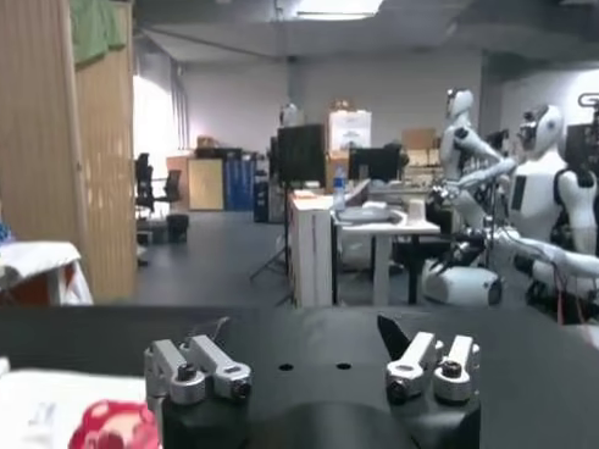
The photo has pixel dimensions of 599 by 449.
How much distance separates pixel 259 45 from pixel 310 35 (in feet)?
2.785

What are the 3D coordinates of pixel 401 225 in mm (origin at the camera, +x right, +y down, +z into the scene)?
(388, 3, 1541)

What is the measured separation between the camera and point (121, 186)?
8.516ft

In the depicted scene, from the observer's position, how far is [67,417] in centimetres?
35.3

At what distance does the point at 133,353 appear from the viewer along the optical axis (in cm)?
54.6

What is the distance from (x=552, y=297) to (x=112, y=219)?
99.33 inches

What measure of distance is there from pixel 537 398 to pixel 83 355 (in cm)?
57.0

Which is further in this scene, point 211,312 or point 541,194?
point 541,194

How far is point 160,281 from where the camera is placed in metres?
3.587

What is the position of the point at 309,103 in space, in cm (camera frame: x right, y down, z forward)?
(15.7, -206.0, 686.1)

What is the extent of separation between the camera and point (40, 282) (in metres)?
1.285

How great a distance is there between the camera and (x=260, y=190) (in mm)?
7001

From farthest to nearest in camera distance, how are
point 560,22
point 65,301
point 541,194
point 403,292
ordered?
1. point 560,22
2. point 403,292
3. point 541,194
4. point 65,301

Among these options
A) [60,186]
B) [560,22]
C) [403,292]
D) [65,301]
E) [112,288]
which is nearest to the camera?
[65,301]

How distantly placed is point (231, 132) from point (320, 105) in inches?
63.51

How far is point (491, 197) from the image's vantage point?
2.813 metres

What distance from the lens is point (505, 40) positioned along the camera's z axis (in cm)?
661.0

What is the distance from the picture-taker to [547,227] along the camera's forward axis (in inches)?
71.25

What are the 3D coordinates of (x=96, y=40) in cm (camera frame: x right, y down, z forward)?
(-124.1, -112.2, 241.1)

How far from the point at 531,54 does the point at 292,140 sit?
636.9 centimetres

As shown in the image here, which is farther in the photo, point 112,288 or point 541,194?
point 112,288

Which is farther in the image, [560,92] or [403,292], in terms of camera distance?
[560,92]

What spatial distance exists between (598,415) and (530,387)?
0.214ft
